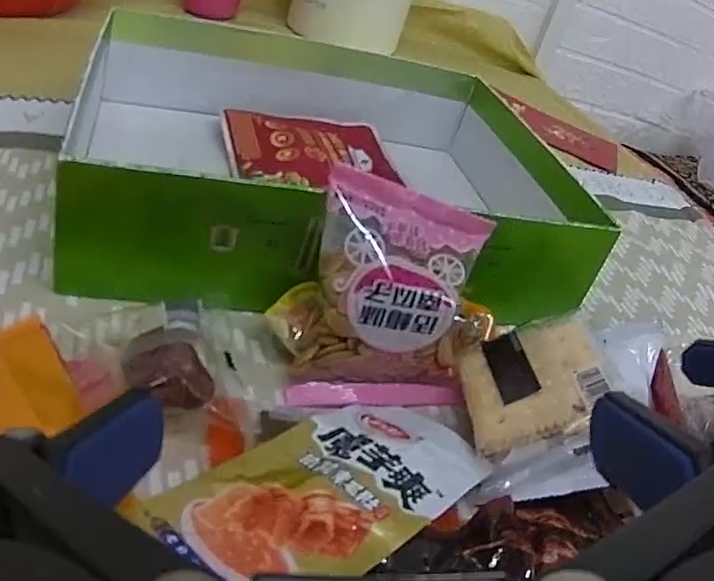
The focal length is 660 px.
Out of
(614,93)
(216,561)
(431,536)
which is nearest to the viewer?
(216,561)

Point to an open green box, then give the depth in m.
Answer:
[275,233], 0.282 m

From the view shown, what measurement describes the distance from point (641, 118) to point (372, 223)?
3.083ft

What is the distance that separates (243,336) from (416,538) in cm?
12.4

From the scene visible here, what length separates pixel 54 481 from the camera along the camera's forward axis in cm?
8.4

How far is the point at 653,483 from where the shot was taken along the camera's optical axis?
10.5 centimetres

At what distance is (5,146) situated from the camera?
0.352 meters

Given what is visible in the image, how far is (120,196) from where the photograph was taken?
0.829ft

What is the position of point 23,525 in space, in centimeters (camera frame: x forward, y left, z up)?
(7.8, 4.6, -3.3)

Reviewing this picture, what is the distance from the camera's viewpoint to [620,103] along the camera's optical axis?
99.8 centimetres

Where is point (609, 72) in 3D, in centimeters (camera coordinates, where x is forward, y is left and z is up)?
(95.0, -40.0, 34.0)

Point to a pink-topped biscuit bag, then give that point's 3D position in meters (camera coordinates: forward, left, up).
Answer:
(394, 268), at (0.263, -0.015, 0.009)

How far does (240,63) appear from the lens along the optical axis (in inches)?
17.03

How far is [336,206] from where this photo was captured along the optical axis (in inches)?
10.42

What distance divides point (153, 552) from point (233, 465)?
15.8cm

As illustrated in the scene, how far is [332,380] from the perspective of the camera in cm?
28.0

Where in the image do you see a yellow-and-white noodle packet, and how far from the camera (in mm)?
(328,498), 213 mm

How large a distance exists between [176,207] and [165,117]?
199mm

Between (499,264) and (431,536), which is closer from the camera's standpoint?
(431,536)

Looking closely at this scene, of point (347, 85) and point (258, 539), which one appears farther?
point (347, 85)

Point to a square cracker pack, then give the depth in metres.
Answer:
(527, 378), 0.269 metres
